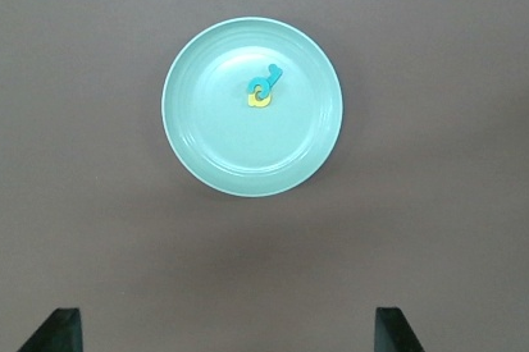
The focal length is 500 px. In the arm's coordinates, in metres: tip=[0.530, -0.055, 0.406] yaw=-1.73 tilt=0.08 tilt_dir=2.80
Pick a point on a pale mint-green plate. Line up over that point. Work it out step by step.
Pale mint-green plate: at (245, 150)
Going straight down, the gripper lands at: (257, 127)
Gap right in the picture ~ -0.014 m
Gap up in the picture ~ -0.026 m
Picture right, in the arm's axes = (cos(yaw), sin(yaw)) = (cos(-1.73), sin(-1.73)) = (-0.159, -0.987)
Picture up, in the arm's axes = (-sin(yaw), cos(yaw)) = (0.987, -0.159)
Move = gap right * picture right + gap up * picture up = -0.014 * (-0.159, -0.987) + (-0.026) * (0.987, -0.159) = (-0.023, 0.018) m
New position = tip + move = (0.530, -0.055) + (-0.023, 0.018) = (0.507, -0.037) m
Length of the move = sqrt((-0.023)**2 + 0.018**2) = 0.029 m
Lined up already (within 0.02 m)? 0.029 >= 0.02, so no
